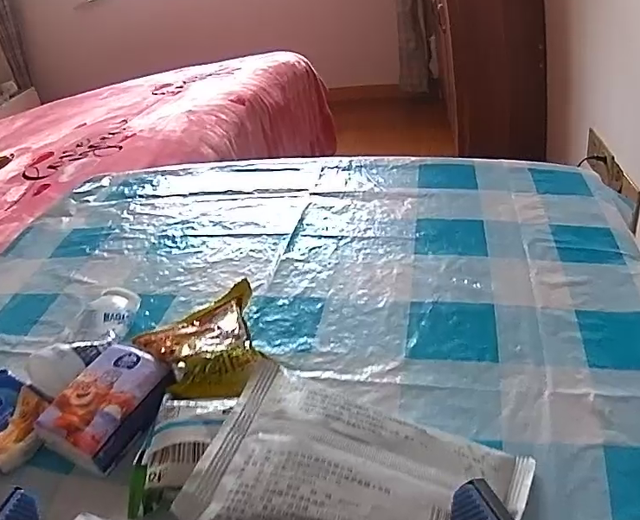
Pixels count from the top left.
- From the camera, how far is pixel 532,65? (in metres)
- 1.55 metres
- camera to pixel 421,53 distance pls
(in metres)
- 2.54 metres
- Depth order question: does pixel 277,25 come after pixel 625,447 going away from the camera? (Y/N)
- Y
- How much distance separates the camera from pixel 450,66? (in metres)
- 1.66 metres
- Find the distance between pixel 588,428 and the camera. (in metres)
- 0.25 metres
- Distance of pixel 625,447 relative to pixel 277,25? (in metres)
- 2.81 metres
